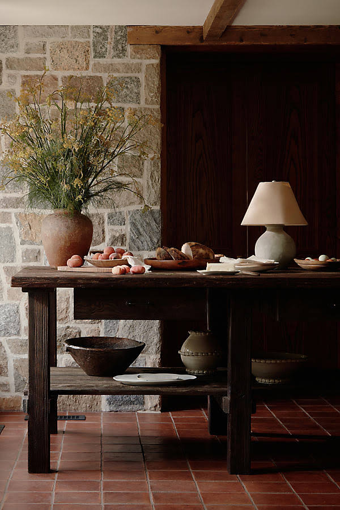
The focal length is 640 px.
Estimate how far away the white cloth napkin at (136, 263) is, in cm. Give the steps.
Edge pixels: (122, 256), (150, 268)
Physical size ~ 14.4 cm
Size in pixels = sqrt((150 - 122)**2 + (268 - 256)**2) = 30 px
Distance from the camera = focal length * physical size / size in pixels = 640 * 14.4 / 30 = 307.2 cm
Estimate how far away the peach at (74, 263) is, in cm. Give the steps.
Edge pixels: (66, 263), (83, 262)
Physical size ~ 8.1 cm
Size in pixels = sqrt((83 - 66)**2 + (263 - 262)**2) = 17 px
Distance from the camera = focal length * physical size / size in pixels = 640 * 8.1 / 17 = 304.9 cm
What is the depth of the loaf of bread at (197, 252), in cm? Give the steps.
Edge pixels: (181, 249), (213, 251)
Physical size ~ 17.1 cm
Size in pixels = sqrt((213 - 181)**2 + (251 - 249)**2) = 32 px
Distance from the camera = focal length * physical size / size in pixels = 640 * 17.1 / 32 = 342.0 cm
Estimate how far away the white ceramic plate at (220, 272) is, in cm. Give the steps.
Edge pixels: (196, 271), (238, 272)
Physical size ~ 18.7 cm
Size in pixels = sqrt((238 - 196)**2 + (272 - 271)**2) = 42 px
Distance from the camera = focal length * physical size / size in pixels = 640 * 18.7 / 42 = 285.0 cm
